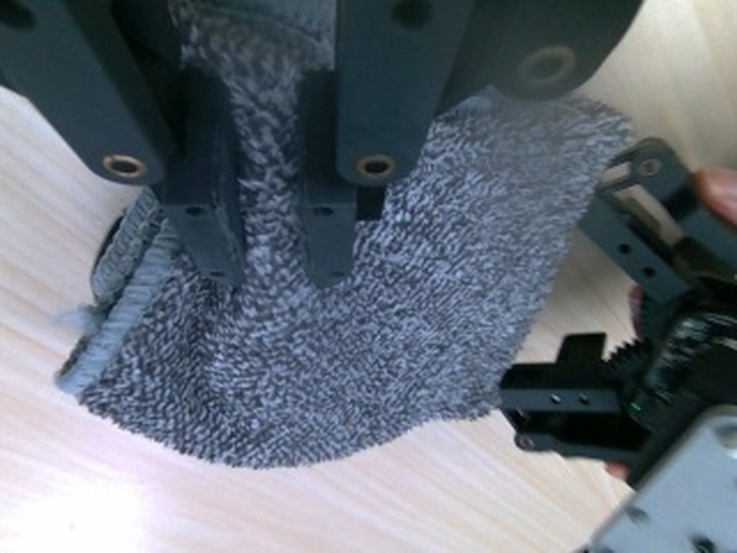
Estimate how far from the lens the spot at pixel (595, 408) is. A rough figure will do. Depth: 0.19 metres.
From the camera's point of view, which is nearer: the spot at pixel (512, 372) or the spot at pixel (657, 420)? the spot at pixel (657, 420)
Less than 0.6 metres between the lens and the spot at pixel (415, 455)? yes
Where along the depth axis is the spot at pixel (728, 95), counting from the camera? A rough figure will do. Approximately 0.22 metres.
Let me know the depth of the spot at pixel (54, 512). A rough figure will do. About 0.24 metres.
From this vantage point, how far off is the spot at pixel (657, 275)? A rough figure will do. Maybe 0.16 metres.
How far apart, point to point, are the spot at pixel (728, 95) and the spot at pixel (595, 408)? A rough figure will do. Somewhere around 0.14 metres.
